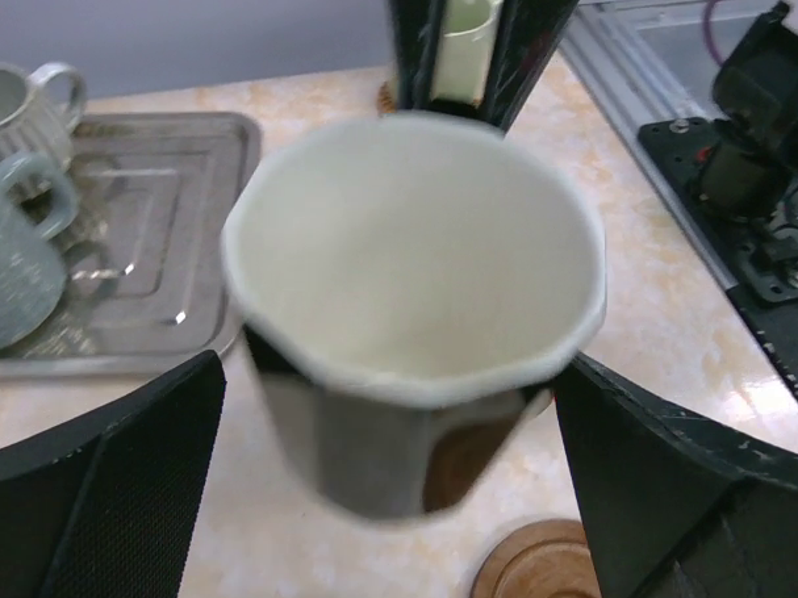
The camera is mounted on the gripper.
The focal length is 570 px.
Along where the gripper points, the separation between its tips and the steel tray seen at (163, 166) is three hundred eleven millimetres.
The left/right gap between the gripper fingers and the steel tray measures one hundred ninety-one millimetres left.
